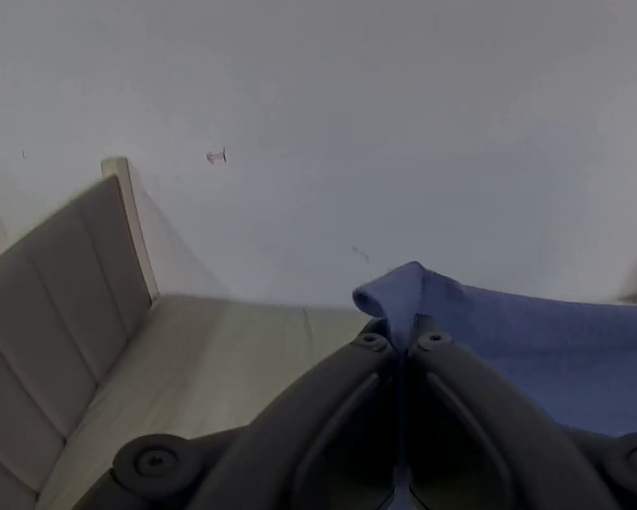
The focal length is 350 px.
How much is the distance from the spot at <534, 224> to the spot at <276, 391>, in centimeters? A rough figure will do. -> That's roughly 70 centimeters.
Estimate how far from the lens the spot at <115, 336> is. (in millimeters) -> About 781 millimeters from the camera.
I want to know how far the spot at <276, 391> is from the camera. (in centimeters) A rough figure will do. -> Somewhere near 72 centimeters.
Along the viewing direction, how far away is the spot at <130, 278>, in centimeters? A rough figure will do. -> Approximately 85 centimeters.
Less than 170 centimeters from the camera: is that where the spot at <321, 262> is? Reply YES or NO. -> YES
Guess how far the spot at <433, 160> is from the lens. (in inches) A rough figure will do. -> It's 27 inches away.
